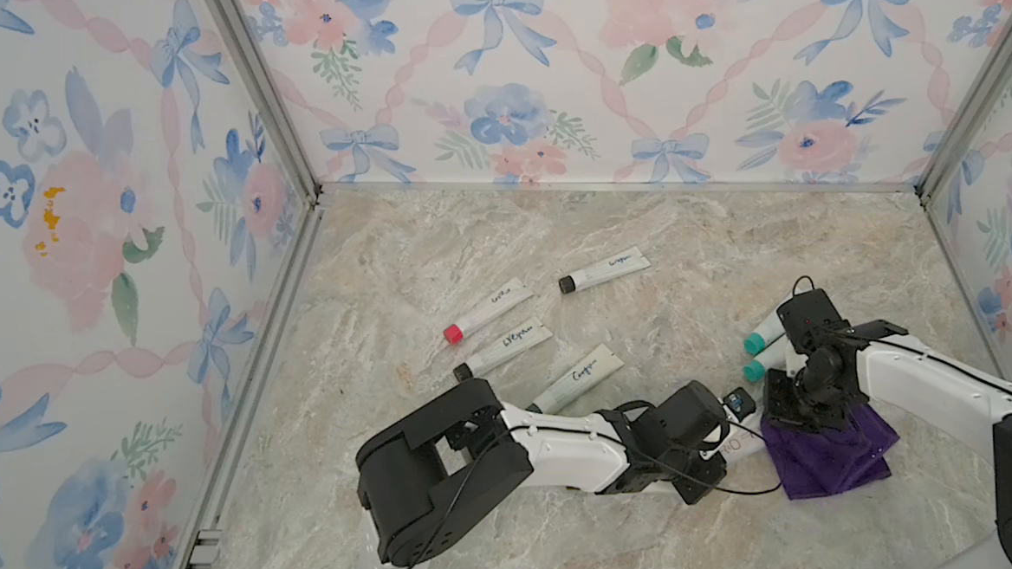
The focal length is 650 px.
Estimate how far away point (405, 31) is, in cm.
102.3
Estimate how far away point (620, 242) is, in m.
1.155
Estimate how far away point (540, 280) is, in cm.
110.1
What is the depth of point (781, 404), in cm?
82.8
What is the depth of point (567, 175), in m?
1.252
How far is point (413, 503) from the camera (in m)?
0.485
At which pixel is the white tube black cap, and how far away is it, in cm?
(633, 261), 111.4 cm
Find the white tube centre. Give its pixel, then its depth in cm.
(604, 363), 99.3 cm
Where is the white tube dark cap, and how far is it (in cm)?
(529, 334), 102.3 cm
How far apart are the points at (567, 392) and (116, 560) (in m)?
0.581
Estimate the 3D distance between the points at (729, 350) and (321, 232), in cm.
75.5
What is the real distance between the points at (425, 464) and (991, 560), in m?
0.475
